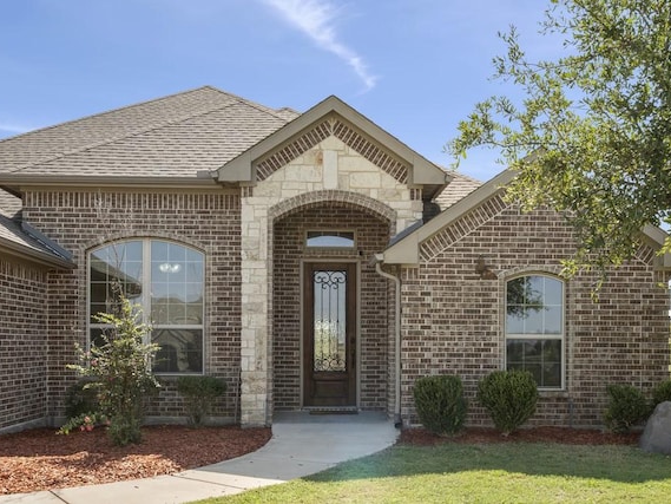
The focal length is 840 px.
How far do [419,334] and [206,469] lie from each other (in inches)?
167

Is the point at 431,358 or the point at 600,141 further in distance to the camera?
the point at 431,358

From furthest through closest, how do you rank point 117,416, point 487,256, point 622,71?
point 487,256 > point 117,416 > point 622,71

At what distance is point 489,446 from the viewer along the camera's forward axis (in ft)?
37.1

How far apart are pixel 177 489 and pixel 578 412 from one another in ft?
22.5

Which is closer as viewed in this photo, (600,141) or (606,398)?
(600,141)

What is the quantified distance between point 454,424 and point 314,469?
9.69 feet

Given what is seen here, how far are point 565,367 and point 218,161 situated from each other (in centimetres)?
661

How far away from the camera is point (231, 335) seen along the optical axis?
45.2ft

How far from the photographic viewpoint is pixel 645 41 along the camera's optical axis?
23.6 feet

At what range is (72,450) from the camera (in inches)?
434

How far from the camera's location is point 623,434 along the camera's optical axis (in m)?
12.5

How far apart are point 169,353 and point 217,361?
814 mm

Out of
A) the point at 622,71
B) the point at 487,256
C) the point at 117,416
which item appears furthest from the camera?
the point at 487,256

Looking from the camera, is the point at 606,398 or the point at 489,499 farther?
the point at 606,398

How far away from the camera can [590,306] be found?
12997 mm

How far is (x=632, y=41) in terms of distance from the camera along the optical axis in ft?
24.0

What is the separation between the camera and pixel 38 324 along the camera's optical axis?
13.5 m

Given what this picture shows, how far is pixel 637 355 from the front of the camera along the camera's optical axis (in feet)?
42.6

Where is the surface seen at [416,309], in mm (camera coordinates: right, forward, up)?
(1248, 12788, -886)

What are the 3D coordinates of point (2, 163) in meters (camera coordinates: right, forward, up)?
(-6.10, 15.42, 1.62)

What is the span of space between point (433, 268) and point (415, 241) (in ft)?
2.01

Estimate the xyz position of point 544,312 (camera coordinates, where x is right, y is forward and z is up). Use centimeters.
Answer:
(329, 1312, -95)
